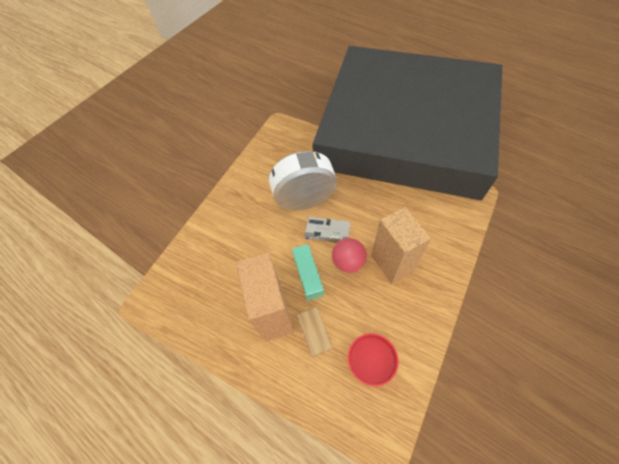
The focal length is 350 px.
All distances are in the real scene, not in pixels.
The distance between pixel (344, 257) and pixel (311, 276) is 4.5 cm.
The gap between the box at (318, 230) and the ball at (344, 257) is 0.6 cm.
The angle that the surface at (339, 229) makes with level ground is 0 deg.
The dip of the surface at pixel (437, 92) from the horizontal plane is 0 deg.
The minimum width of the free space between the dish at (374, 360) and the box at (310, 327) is 1.7 cm.
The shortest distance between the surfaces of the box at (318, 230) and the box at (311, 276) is 1.8 cm.
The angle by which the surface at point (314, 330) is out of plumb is 90 deg.
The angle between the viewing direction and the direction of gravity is 29 deg.
